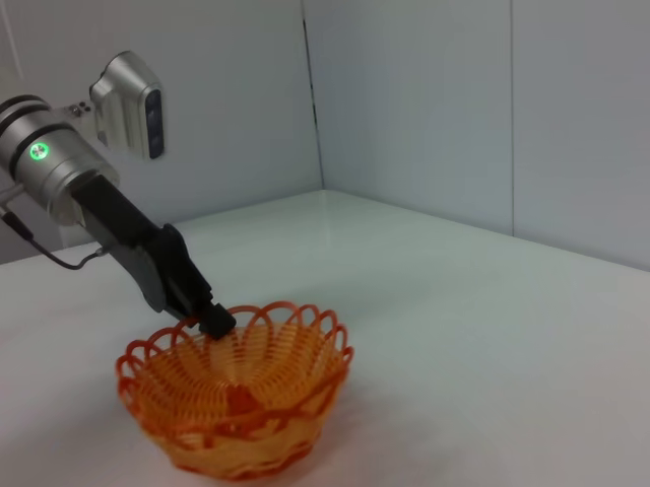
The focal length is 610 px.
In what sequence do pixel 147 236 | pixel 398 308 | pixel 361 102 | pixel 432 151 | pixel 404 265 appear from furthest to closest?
pixel 361 102
pixel 432 151
pixel 404 265
pixel 398 308
pixel 147 236

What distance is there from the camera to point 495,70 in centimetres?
65.4

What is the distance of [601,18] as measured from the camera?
1.747ft

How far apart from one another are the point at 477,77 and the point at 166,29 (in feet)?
1.479

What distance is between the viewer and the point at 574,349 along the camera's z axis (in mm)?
432

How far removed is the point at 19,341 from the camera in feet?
1.807

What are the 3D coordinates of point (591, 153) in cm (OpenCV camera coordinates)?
(24.1, -8.5, 57.7)

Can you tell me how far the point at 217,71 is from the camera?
36.21 inches

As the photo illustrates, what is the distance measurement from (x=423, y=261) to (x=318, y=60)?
18.37 inches

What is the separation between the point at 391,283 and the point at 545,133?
0.218 metres

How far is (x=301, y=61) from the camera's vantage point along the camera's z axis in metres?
0.988

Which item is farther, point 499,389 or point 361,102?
point 361,102

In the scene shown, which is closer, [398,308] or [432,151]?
[398,308]

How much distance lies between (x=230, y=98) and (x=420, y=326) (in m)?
0.577

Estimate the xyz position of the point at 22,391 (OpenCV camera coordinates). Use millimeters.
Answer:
(-230, 109, 462)

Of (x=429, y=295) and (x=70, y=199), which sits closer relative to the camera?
(x=70, y=199)

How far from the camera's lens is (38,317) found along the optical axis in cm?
60.1

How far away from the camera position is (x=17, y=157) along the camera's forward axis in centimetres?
39.0

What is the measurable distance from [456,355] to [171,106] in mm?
621

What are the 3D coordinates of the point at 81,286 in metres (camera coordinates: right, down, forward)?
(-0.272, 0.046, 0.676)

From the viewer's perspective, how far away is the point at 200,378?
40.7 centimetres

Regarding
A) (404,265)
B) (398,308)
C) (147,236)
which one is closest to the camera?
(147,236)

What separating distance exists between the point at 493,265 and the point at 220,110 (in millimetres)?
515
